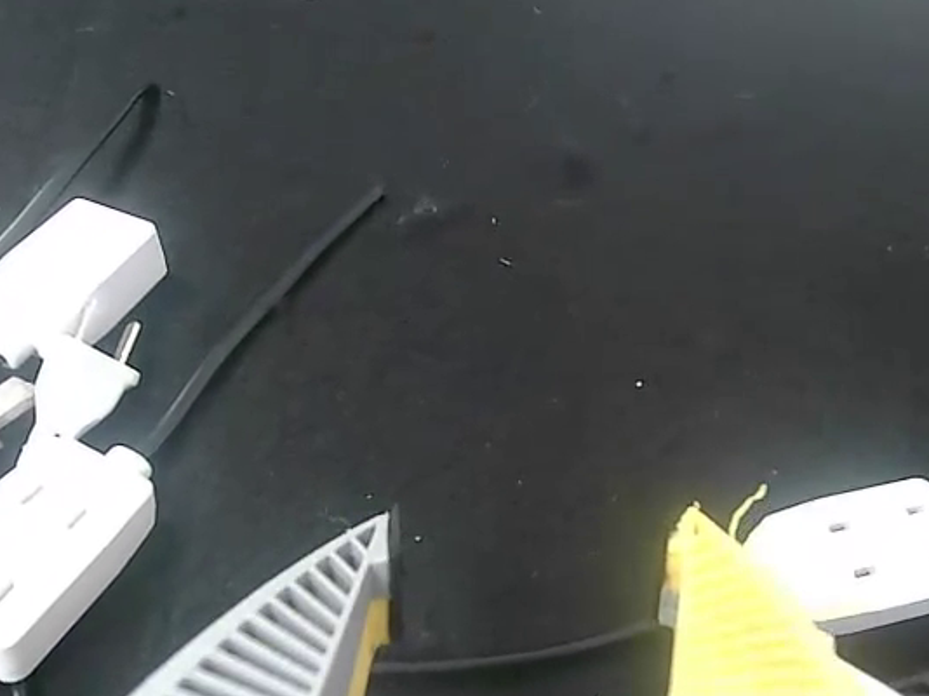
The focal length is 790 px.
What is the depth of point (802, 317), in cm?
25.8
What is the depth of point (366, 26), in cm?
34.3
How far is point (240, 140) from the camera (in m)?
0.29
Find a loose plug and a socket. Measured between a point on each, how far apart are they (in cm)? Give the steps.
Loose plug: at (82, 387), depth ≈ 20.5 cm
Socket: at (868, 555), depth ≈ 18.6 cm
Gap in the image plane ≈ 19.7 cm
Depth gap = 20.5 - 18.6 = 1.9 cm
Distance = sqrt(gap in the image plane^2 + depth gap^2) = sqrt(19.7^2 + 1.9^2) = 19.8 cm
